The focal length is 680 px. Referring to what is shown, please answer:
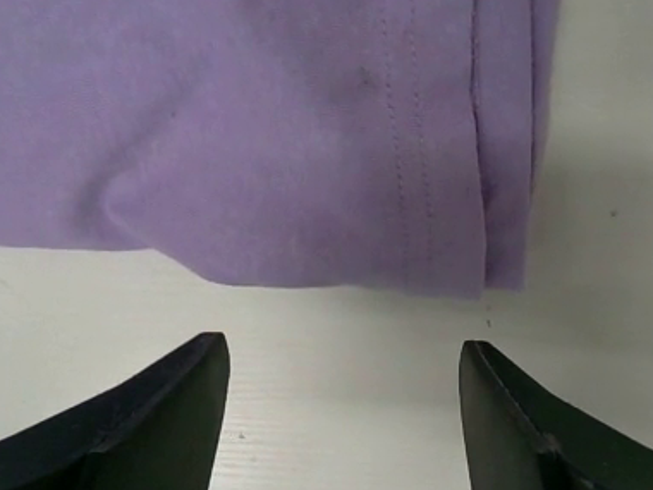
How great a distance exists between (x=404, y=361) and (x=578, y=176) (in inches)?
3.28

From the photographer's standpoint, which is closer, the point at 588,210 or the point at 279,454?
the point at 588,210

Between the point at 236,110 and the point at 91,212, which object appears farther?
the point at 91,212

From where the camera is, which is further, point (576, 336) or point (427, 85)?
point (576, 336)

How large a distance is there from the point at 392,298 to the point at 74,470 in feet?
0.45

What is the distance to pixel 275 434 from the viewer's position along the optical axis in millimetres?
255

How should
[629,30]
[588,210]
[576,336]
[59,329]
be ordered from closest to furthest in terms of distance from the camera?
[629,30]
[588,210]
[576,336]
[59,329]

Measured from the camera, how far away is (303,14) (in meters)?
0.16

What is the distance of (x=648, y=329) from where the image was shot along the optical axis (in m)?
0.18

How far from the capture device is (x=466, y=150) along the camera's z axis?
16.6 centimetres

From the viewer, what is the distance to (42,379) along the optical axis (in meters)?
0.28

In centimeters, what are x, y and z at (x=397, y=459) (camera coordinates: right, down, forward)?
(2.6, 7.9, 24.4)

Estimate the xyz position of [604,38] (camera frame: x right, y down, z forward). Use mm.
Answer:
(62, -46, 148)

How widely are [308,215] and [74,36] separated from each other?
7.7 cm

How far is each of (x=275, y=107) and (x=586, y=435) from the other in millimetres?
116

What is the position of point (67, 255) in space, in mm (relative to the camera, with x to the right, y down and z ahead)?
(-88, 4, 234)

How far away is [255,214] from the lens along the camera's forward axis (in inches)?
7.44

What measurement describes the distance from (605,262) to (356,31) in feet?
0.29

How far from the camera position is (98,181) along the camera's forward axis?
7.95 inches

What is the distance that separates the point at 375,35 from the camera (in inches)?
6.24

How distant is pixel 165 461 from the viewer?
0.348 feet

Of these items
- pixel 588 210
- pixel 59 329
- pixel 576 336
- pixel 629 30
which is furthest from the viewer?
pixel 59 329
